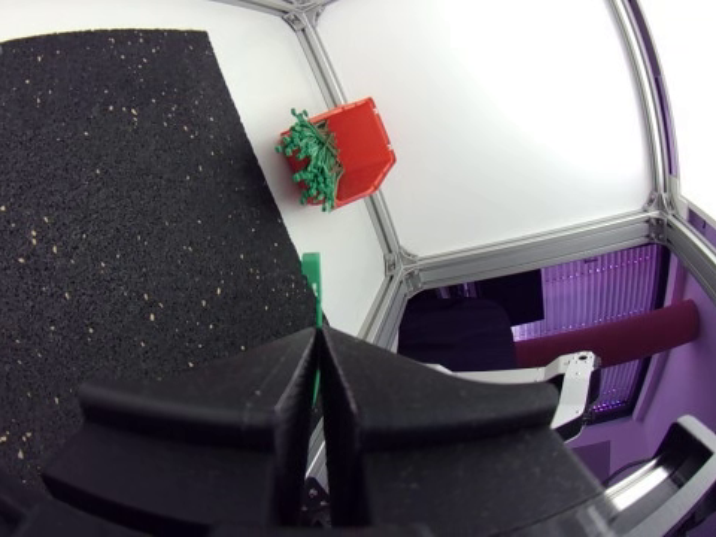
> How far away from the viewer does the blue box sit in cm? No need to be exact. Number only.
No blue box in this image
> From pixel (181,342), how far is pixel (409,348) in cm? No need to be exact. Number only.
91
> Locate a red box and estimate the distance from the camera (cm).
(364,142), 65 centimeters
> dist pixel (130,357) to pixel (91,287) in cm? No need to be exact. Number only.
7
